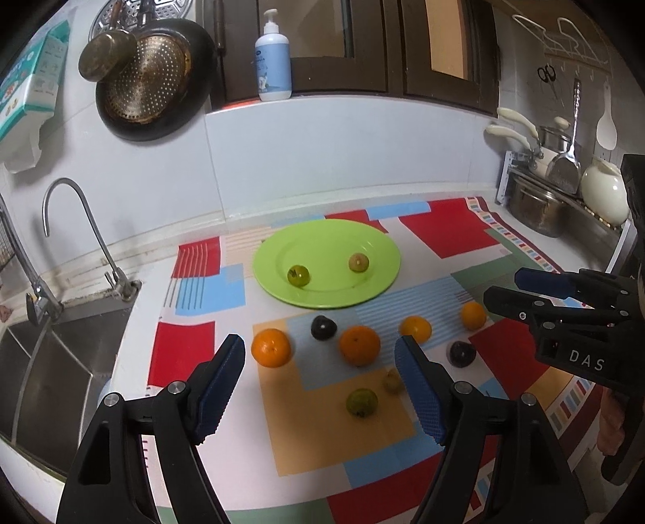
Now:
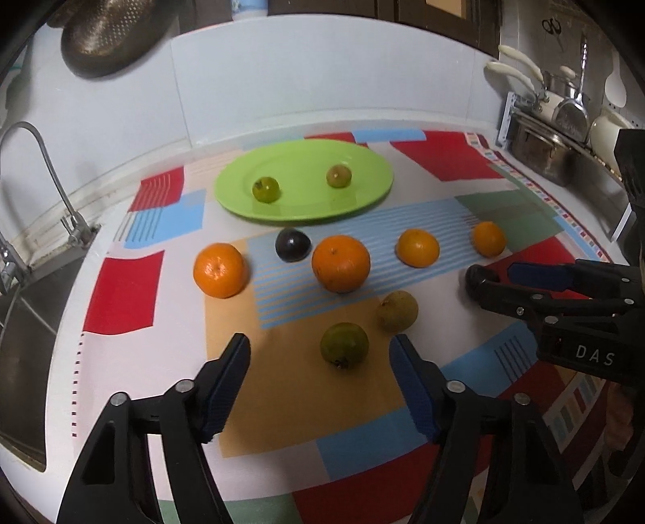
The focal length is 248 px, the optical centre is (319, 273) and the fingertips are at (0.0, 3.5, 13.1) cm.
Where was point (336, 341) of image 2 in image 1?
[356, 400]
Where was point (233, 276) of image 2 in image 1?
[283, 354]
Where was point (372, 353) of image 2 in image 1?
[380, 407]
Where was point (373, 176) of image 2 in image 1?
[385, 261]
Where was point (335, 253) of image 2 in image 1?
[356, 340]
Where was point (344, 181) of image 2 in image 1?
[363, 267]
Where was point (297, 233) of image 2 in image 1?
[327, 320]
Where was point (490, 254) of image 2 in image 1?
[473, 328]
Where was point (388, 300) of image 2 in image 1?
[392, 372]
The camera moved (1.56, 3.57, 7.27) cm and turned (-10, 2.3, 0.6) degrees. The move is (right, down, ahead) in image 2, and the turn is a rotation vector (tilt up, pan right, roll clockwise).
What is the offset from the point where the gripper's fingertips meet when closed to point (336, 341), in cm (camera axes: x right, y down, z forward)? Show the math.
Same point in image 1: (356, 400)
Lens distortion: too large to triangulate
Depth ≈ 13.0 cm
Right of the camera = (x - centre x) * depth / focal length = (336 - 319) * 13.0 / 248 = 0.9 cm
Down from the camera = (y - centre y) * depth / focal length = (341 - 273) * 13.0 / 248 = 3.6 cm
Offset = (right, down, depth) - fingertips = (0.9, 3.6, 13.0) - (0.0, 3.5, 13.1) = (0.9, 0.1, -0.1) cm
Is that point where the fingertips would close? yes
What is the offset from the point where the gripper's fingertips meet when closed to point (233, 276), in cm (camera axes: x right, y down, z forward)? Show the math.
Same point in image 1: (283, 354)
Lens distortion: small
Corrected for the turn = (283, 354) rotated by (10, -2.3, -0.6) degrees = (275, 309)
Shift in x = 275 - 233 = 42 px
Pixels from centre = 275 - 319 = -44 px
Depth = (focal length * move right - pixels from centre * move ahead) / shift = (248 * 1.56 - (-44) * 7.27) / 42 = (386.88 - (-319.88)) / 42 = 706.76 / 42 = 16.8 cm
Right of the camera ≈ -6.1 cm
Down from the camera ≈ 0.2 cm
Offset = (right, down, depth) - fingertips = (-6.1, 0.2, 16.8) - (0.0, 3.5, 13.1) = (-6.1, -3.3, 3.7) cm
Is that point where the fingertips would close? no
